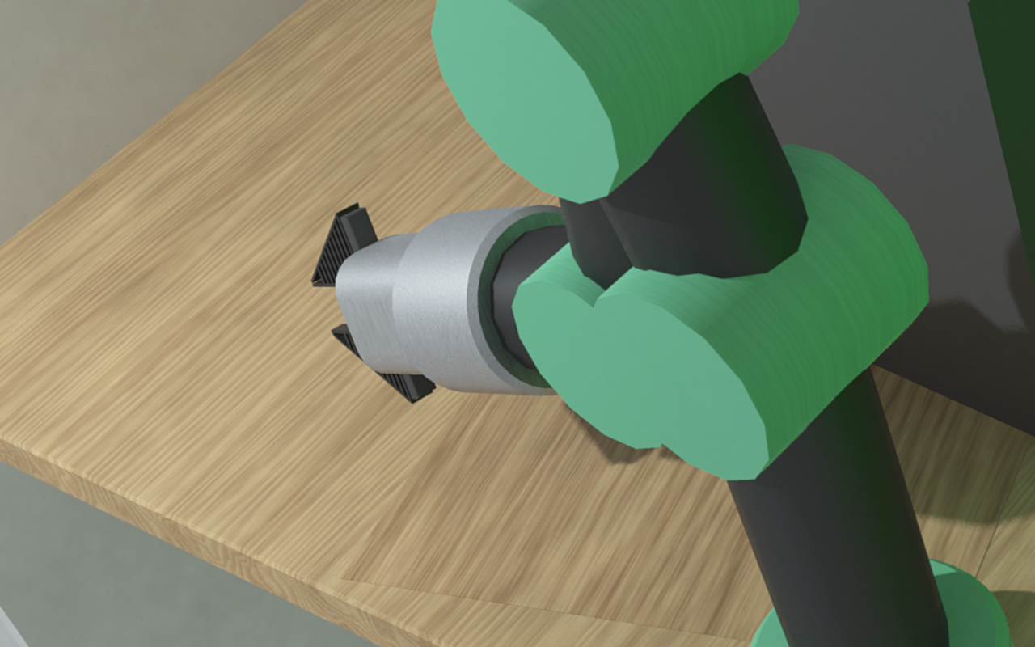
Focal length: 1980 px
Operator: Depth of point 398,319 from the viewer? Use centimeters. A rough figure will do. Just the number.
Robot: 79
Operator: Figure out the depth difference between point 485,513 and the closer point 513,92
Use centimeters. A rough figure will do. Just the number.
Robot: 34
Operator: Does the camera see point 212,252 from a shorter distance than point 954,629?
Robot: no
Operator: Estimate how far from the lens point 506,202 is. Use centimeters. A rough figure will do. Just the number.
Robot: 112
Operator: How far does point 151,130 lie from the point of view of this shot? Use centimeters. A rough figure will do. Just the number.
Robot: 134
Operator: Point 212,252 and point 954,629: distance? Use centimeters. A rough figure will do. Just the number.
Robot: 60
